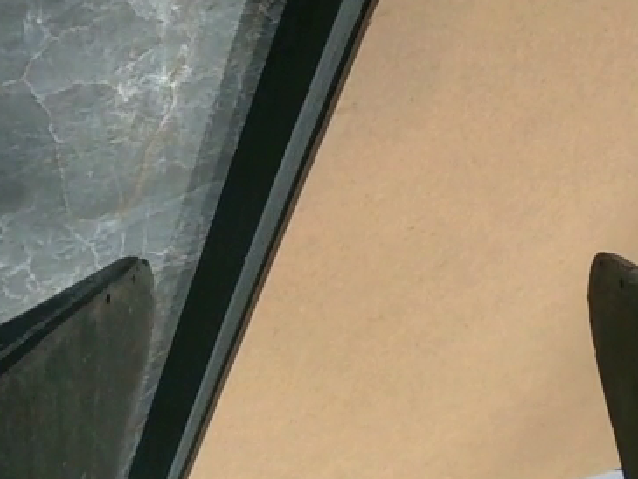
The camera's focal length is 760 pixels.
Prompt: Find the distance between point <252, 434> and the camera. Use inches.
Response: Roughly 9.5 inches

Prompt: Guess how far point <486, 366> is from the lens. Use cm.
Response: Roughly 31.4 centimeters

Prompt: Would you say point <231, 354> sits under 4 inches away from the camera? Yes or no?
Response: No

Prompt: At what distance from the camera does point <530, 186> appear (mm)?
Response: Roughly 249 millimeters

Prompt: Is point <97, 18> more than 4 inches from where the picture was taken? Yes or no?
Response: Yes

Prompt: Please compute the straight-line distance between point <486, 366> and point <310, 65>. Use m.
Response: Roughly 0.187 meters

